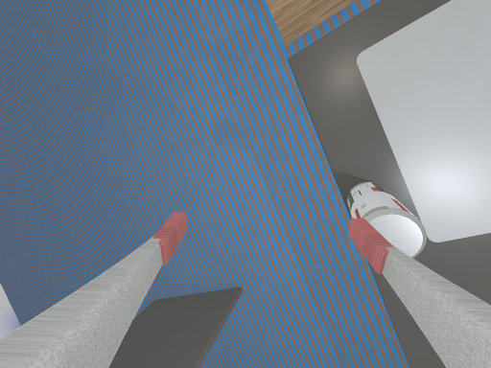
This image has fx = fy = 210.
In image terms, is the can at (387, 217) left of the end effector?
[A] Yes [B] No
B
distance gripper fingertips→the spot at (330, 110)?
[A] 25 cm [B] 12 cm [C] 48 cm
A
Vertical misalignment, gripper frame, to the spot at (343, 93): how much and which way?
[A] 9 cm down [B] 9 cm up
B
